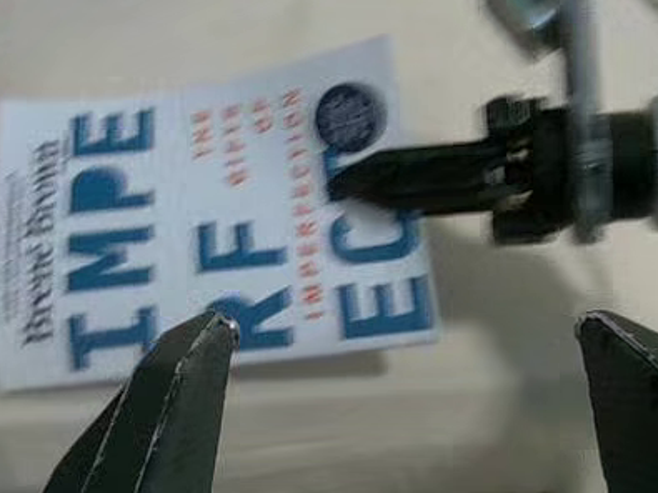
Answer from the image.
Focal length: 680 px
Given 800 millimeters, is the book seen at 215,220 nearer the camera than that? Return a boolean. true
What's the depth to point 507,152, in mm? 290 millimeters
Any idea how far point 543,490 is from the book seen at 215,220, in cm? 22.7 centimeters
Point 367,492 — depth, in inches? 13.2 inches
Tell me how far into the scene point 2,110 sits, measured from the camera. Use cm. 32.9 centimeters
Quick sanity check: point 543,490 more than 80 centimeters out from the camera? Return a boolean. false
